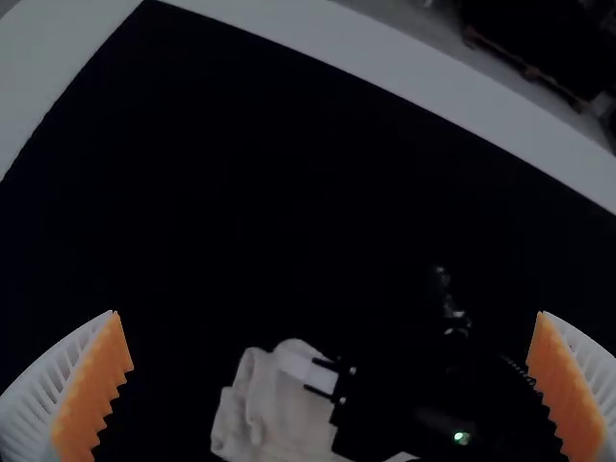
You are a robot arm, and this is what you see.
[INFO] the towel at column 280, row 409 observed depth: 17 inches.
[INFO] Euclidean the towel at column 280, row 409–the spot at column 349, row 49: 25 inches.
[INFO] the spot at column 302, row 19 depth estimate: 34 inches.
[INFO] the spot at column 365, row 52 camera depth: 35 inches.
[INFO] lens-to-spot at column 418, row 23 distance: 112 inches.
